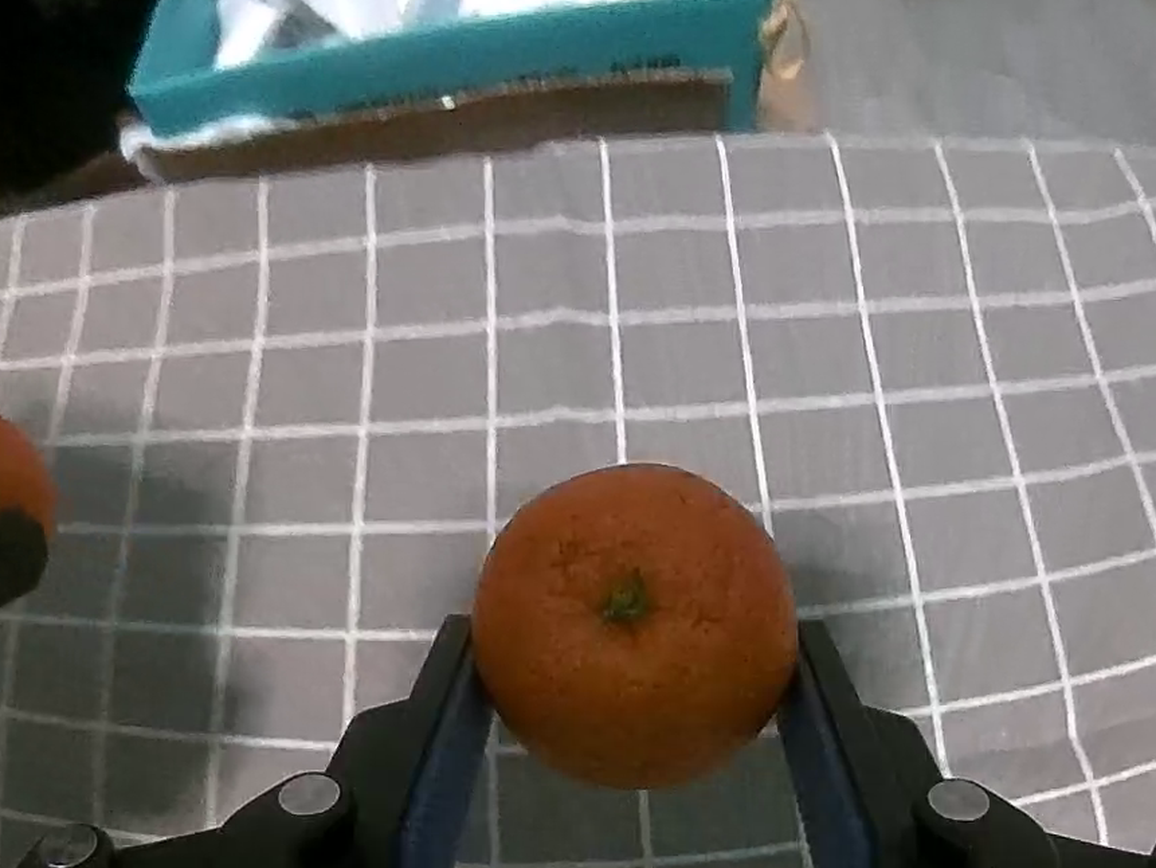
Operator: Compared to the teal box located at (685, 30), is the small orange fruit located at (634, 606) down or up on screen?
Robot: Down
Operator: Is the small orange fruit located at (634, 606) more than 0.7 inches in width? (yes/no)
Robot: Yes
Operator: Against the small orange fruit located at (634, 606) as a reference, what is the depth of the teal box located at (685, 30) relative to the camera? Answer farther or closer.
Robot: Farther
